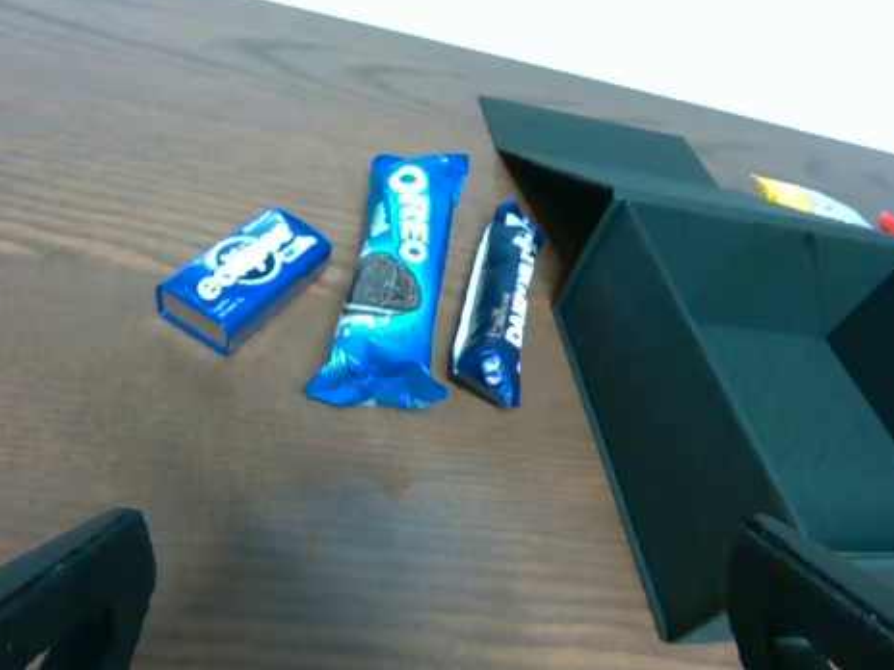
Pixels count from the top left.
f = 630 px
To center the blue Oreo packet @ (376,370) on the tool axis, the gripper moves 23 millimeters left and 56 millimeters down.
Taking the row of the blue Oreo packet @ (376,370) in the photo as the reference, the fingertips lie below it.
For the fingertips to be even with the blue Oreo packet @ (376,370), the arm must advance 149 millimeters.
